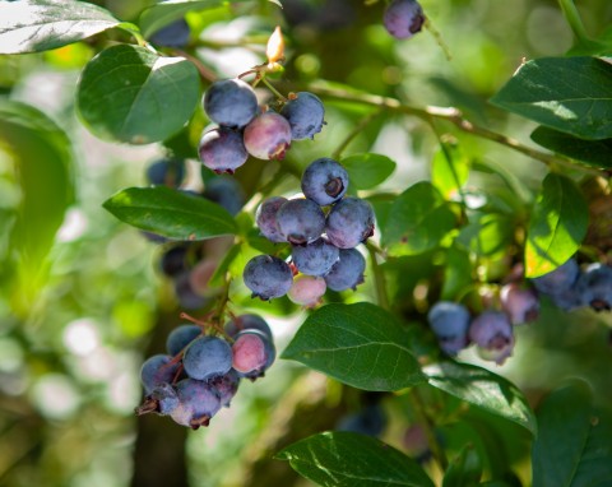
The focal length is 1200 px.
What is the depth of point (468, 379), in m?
0.354
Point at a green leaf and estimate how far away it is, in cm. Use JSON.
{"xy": [356, 347], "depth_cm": 32.9}
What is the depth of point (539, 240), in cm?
35.0
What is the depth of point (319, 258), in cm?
31.6
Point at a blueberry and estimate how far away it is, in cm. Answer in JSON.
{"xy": [231, 103], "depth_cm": 30.1}
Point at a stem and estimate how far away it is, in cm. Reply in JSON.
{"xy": [450, 117], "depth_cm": 38.9}
